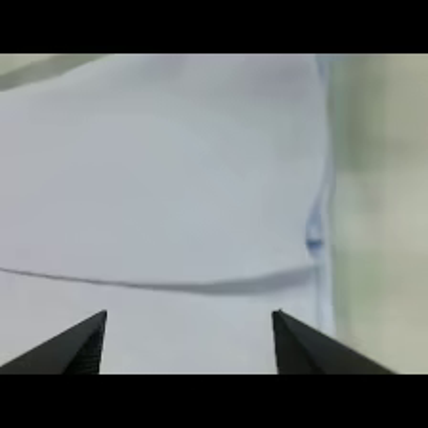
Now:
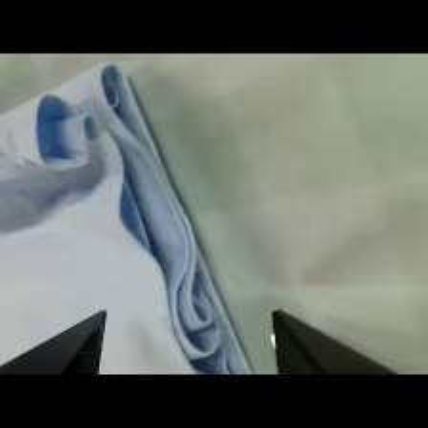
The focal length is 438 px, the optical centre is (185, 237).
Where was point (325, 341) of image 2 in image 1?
on the gripper
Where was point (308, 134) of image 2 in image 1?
out of view
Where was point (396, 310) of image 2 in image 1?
out of view
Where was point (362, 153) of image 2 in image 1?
out of view
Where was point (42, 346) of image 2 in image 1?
on the gripper
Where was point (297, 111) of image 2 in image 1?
out of view
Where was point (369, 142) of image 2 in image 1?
out of view
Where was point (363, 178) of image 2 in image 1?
out of view
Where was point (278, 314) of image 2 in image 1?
on the gripper
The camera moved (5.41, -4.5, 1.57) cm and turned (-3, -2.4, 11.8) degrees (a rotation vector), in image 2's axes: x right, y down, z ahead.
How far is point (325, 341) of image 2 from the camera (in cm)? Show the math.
Same point in image 1: it moves with the camera, so can't triangulate
Depth ≈ 15.8 cm
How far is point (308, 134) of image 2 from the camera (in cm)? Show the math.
Same point in image 1: out of view, so can't triangulate
Depth ≈ 14.8 cm
